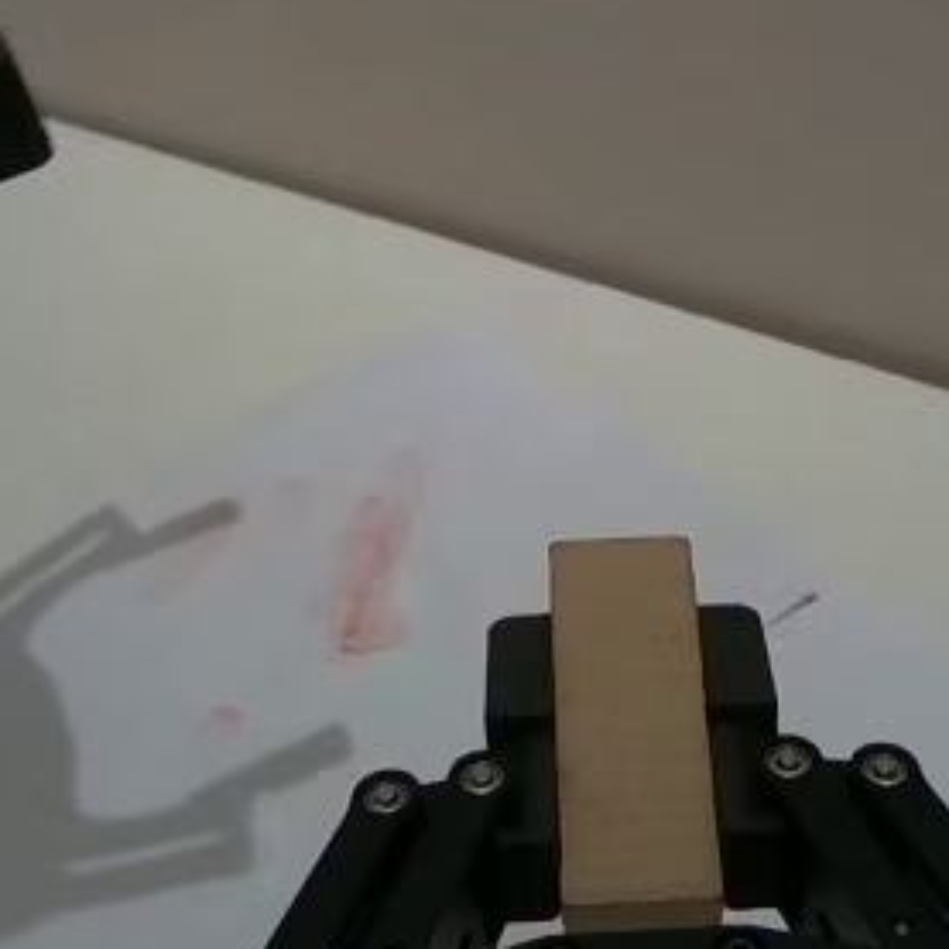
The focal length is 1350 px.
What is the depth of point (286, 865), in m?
0.295
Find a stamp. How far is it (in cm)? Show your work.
Location: (628, 721)
Edge pixels: (557, 736), (711, 730)
Span in pixels = √((711 - 557)² + (736 - 730)²) = 154 px
True span ≈ 1.7 cm
Depth = focal length · true span / span in pixels = 1350 · 1.7 / 154 = 14.9 cm
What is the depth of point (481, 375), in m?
0.412
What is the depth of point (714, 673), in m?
0.151
